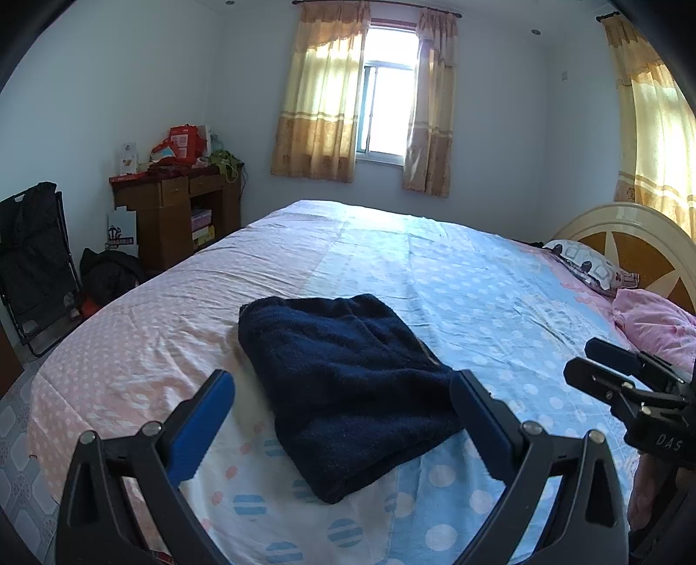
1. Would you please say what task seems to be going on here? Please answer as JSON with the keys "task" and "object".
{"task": "handling or folding fabric", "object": "dark navy cloth"}
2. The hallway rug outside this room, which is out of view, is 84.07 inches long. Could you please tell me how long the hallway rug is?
84.07 inches
3. How far is the polka-dot bedsheet at (479,295) from where the picture was taken, in m?
In camera coordinates, the polka-dot bedsheet at (479,295) has a depth of 0.41 m.
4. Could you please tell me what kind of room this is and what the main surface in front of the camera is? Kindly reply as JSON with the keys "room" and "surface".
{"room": "bedroom", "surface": "bed with a pink, white and blue patterned sheet"}
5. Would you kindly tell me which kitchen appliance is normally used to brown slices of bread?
A toaster
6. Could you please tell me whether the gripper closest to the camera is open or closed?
It is open.
